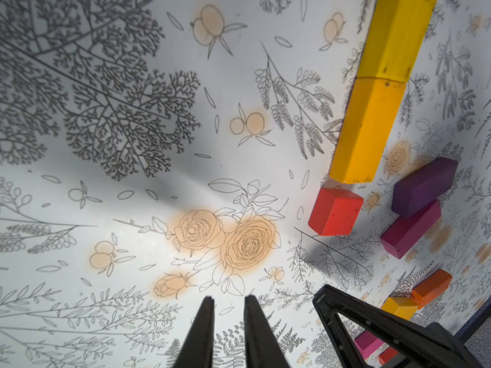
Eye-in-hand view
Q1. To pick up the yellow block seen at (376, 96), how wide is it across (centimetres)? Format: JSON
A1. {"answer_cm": 3.0}

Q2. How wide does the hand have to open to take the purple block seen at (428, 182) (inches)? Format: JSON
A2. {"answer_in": 1.2}

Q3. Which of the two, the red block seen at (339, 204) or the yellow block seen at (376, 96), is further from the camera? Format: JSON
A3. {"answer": "red block"}

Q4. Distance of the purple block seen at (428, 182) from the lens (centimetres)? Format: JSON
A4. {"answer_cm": 18.2}

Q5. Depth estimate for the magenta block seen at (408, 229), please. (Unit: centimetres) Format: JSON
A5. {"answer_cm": 20.1}

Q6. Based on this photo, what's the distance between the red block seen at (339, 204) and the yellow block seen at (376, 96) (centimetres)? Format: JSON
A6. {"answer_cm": 6.6}

